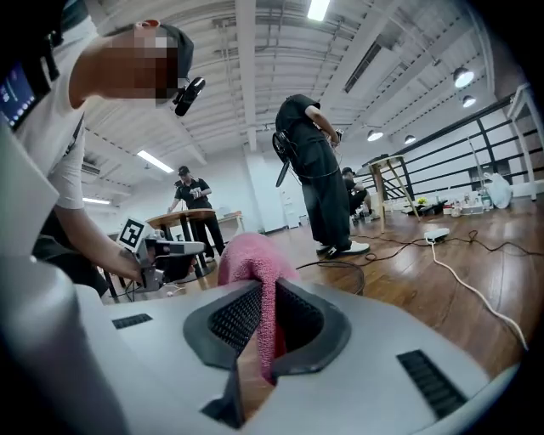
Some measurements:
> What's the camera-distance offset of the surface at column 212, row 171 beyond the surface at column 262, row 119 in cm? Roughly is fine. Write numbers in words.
Ninety-one centimetres
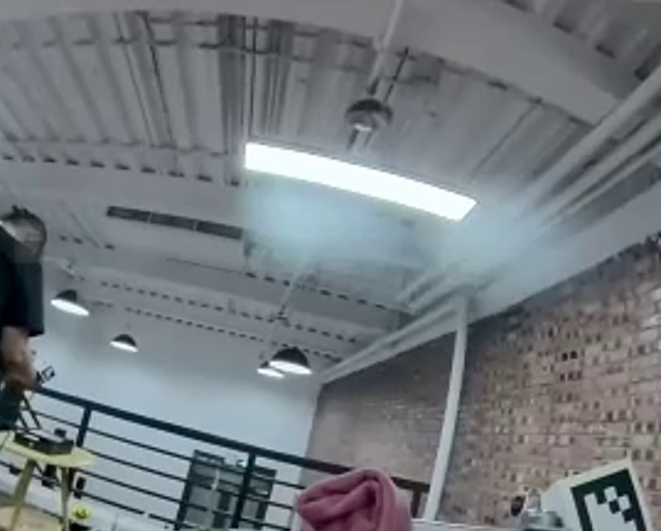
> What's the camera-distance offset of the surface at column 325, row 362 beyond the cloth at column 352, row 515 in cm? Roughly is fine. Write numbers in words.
Five hundred sixteen centimetres
